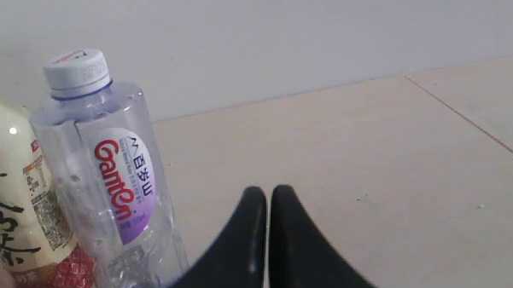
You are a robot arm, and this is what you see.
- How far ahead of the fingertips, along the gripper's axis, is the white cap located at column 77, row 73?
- 11.6 centimeters
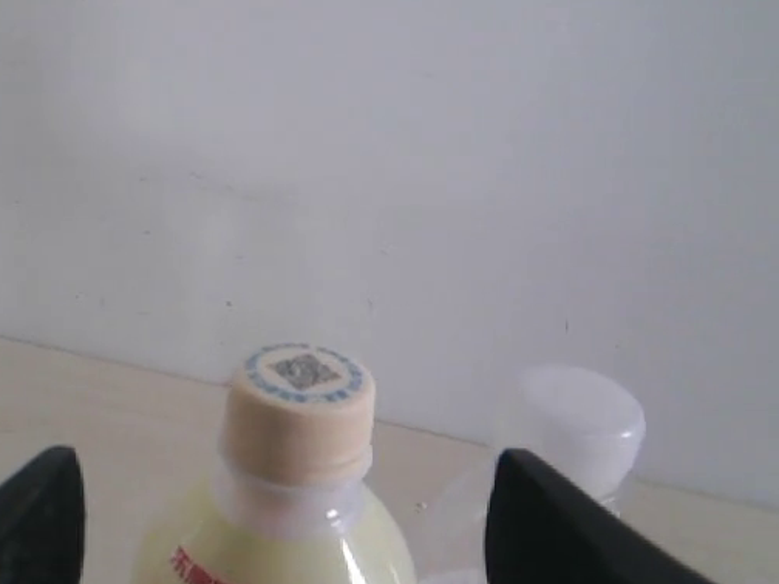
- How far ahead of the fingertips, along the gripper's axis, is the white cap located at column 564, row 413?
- 35.0 centimeters
